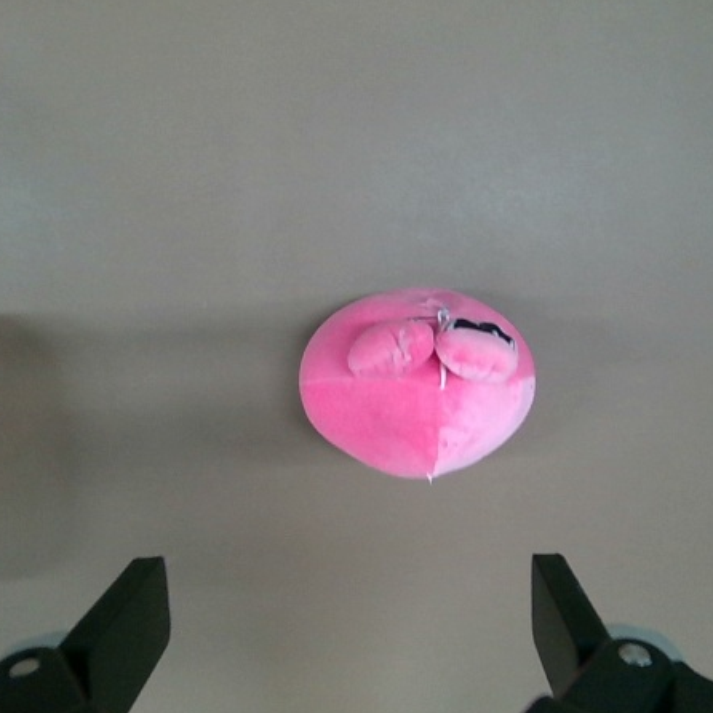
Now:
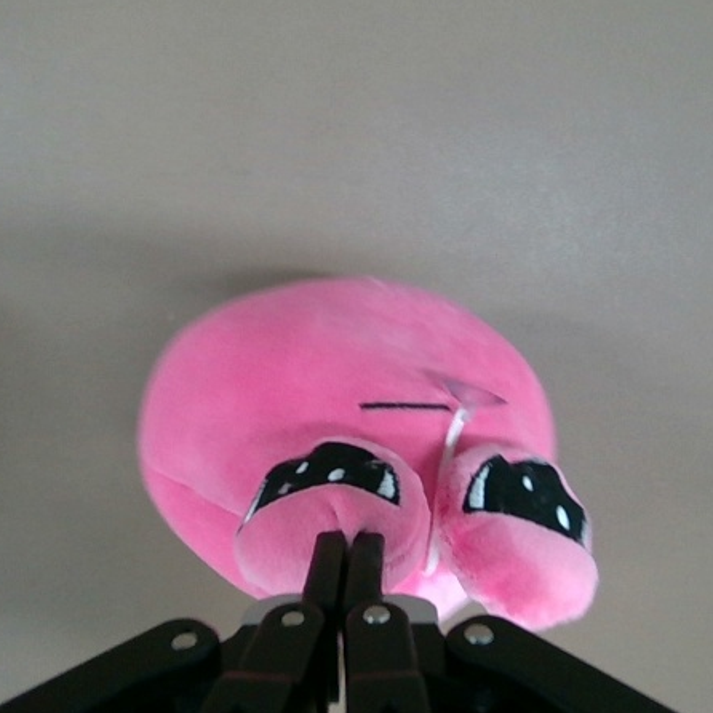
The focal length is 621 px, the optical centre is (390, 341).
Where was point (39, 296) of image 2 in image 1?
[112, 309]
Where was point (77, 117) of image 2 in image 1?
[117, 175]
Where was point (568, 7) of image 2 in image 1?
[443, 26]
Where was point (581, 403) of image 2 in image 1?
[518, 305]
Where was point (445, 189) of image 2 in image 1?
[385, 170]
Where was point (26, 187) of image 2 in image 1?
[89, 233]
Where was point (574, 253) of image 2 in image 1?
[488, 196]
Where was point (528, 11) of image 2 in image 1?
[416, 35]
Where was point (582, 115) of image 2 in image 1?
[470, 98]
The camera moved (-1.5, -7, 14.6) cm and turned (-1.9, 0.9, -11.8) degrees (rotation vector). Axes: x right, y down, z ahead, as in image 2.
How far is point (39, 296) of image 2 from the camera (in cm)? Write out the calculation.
Match in image 1: (112, 309)
Lens distortion: small
Corrected for the turn = (112, 309) rotated by (1.9, -0.9, 11.8) degrees = (114, 230)
Shift in x = 114 - 39 = 75 px
Pixels from centre = 114 - 390 = -276 px
Depth = (focal length * move right - pixels from centre * move ahead) / shift = (621 * (-1.5) - (-276) * 14.6) / 75 = (-931.5 - (-4029.6)) / 75 = 3098.1 / 75 = 41.3 cm
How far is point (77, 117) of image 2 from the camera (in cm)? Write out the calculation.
Match in image 1: (117, 175)
Lens distortion: small
Corrected for the turn = (117, 175) rotated by (1.9, -0.9, 11.8) degrees = (145, 97)
Shift in x = 145 - 77 = 68 px
Pixels from centre = 145 - 390 = -245 px
Depth = (focal length * move right - pixels from centre * move ahead) / shift = (621 * (-1.5) - (-245) * 14.6) / 68 = (-931.5 - (-3577)) / 68 = 2645.5 / 68 = 38.9 cm
